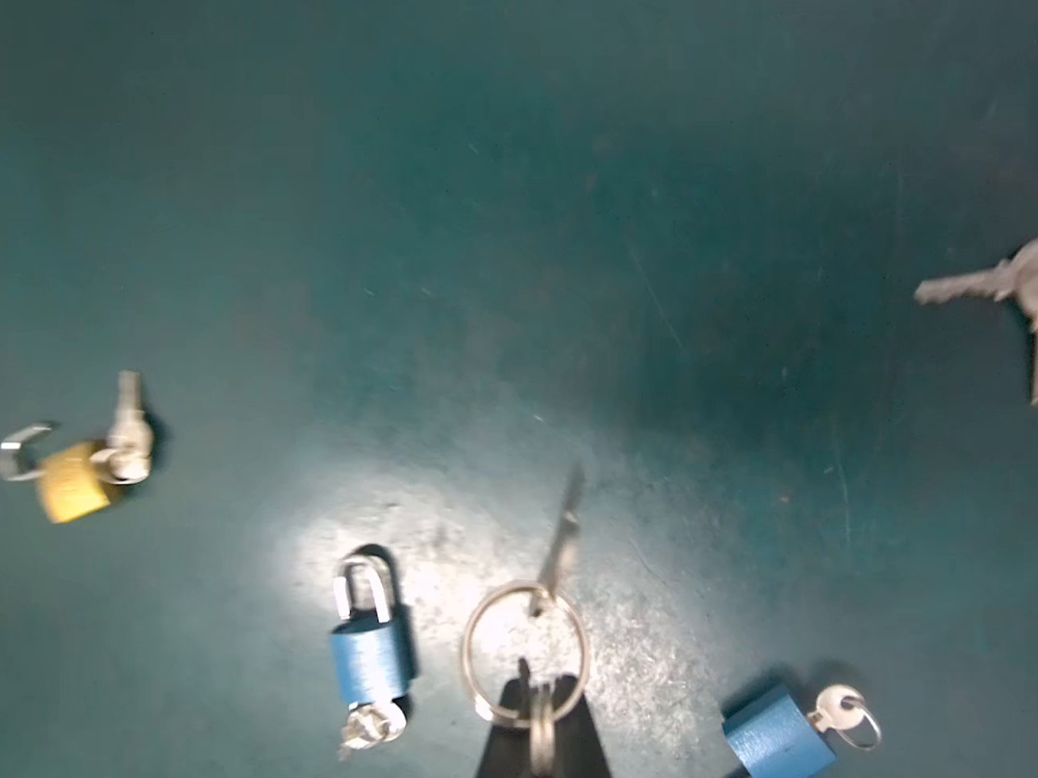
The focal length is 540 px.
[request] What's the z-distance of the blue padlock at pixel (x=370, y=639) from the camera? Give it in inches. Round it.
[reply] Roughly 7 inches.
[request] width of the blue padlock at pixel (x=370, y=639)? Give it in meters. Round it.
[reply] Roughly 0.03 meters.
